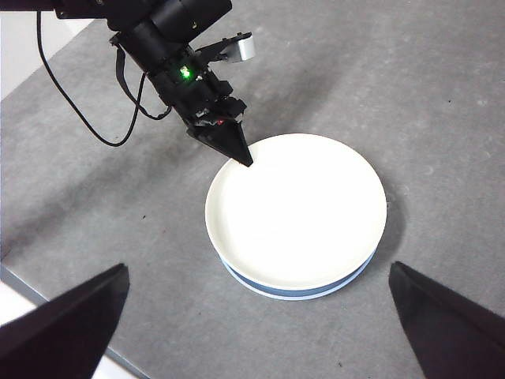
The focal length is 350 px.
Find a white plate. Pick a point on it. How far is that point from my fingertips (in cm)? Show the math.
Where the fingertips would meet: at (261, 273), depth ≈ 12.3 cm
White plate: at (295, 220), depth ≈ 41.8 cm
Forward = object depth − fingertip depth = 41.8 − 12.3 = 29.5 cm
Right of the fingertips ≈ 4.2 cm
Down from the fingertips ≈ 0.8 cm
Straight-line distance = √(forward² + right² + down²) = √(29.5² + 4.2² + 0.8²) = 29.8 cm
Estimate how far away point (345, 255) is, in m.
0.38
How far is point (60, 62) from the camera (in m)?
0.76
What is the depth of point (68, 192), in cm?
55.1
